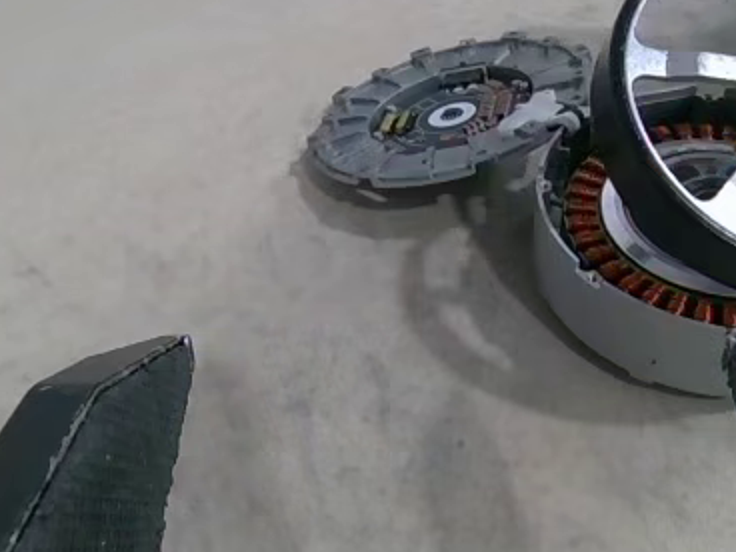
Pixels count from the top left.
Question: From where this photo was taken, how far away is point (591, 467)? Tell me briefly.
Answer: 0.179 metres or so.

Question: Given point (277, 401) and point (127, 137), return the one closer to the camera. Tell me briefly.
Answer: Point (277, 401), it seems.

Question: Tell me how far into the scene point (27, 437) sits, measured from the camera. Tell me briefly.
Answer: 0.071 metres, roughly.

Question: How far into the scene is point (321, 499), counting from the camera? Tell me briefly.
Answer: Point (321, 499) sits about 0.180 metres away.

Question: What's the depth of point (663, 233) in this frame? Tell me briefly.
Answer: It's about 0.181 metres away.

